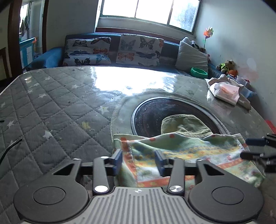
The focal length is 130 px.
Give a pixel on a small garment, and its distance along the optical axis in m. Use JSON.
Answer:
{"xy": [190, 152], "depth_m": 0.205}

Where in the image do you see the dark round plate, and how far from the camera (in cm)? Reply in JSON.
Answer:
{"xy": [150, 113], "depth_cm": 29.3}

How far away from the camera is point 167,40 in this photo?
2022 millimetres

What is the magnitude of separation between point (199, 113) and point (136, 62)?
57.91 inches

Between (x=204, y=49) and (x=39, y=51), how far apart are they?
3486 mm

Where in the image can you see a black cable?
(14, 143)

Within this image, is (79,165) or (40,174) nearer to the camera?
(79,165)

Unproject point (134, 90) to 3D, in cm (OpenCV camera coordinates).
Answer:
(-1.2, -8.6, 36.0)

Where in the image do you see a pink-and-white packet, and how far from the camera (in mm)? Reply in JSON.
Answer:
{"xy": [226, 92], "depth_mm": 433}

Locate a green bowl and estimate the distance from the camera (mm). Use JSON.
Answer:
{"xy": [199, 72], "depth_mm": 1678}

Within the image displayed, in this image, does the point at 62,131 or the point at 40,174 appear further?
the point at 62,131

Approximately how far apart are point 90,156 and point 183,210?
0.17m

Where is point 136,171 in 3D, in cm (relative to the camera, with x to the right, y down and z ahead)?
(-0.3, 6.7, 16.2)

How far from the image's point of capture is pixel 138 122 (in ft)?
0.87

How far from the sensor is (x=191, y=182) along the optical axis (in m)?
0.16

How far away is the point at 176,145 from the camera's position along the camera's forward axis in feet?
0.70

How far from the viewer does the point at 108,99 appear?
1.002ft

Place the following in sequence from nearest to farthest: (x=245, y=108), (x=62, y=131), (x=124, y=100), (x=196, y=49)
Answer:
(x=62, y=131) → (x=124, y=100) → (x=245, y=108) → (x=196, y=49)

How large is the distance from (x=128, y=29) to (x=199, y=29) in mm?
1649

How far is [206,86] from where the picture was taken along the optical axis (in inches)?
21.09

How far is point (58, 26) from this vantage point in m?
1.18

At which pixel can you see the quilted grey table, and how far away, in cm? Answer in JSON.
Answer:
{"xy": [60, 107], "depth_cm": 25.6}

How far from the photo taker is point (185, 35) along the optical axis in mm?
2224
